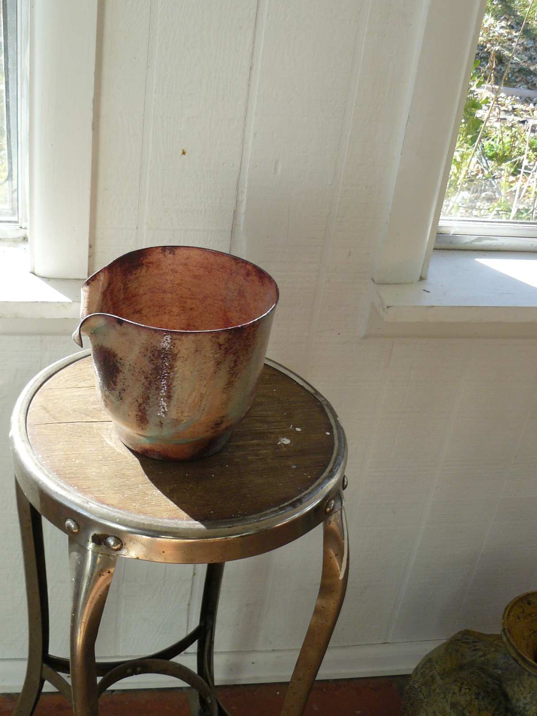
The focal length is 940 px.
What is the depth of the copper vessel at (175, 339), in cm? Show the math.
Edge pixels: (175, 246), (175, 459)
Physical size ≈ 18.4 cm
Size in the image = 459 - 246 = 213 px
Depth = focal length × physical size / size in the image = 940 × 18.4 / 213 = 81.2 cm
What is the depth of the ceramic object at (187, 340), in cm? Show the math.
Edge pixels: (175, 245), (175, 460)
Physical size ≈ 18.5 cm
Size in the image = 460 - 245 = 215 px
Depth = focal length × physical size / size in the image = 940 × 18.5 / 215 = 80.9 cm
